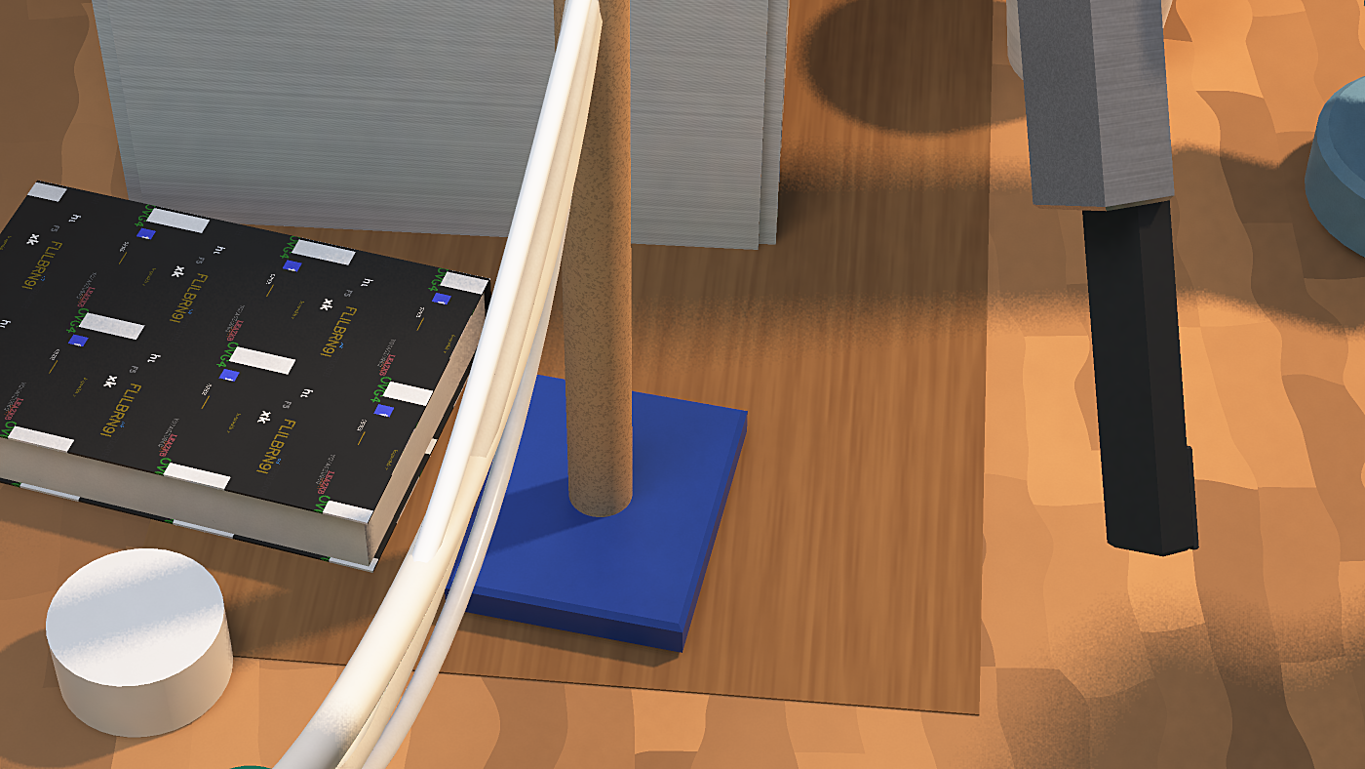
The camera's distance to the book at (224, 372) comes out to 0.99 meters.
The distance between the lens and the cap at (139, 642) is 0.90 meters.
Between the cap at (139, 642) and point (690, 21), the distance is 0.30 meters.
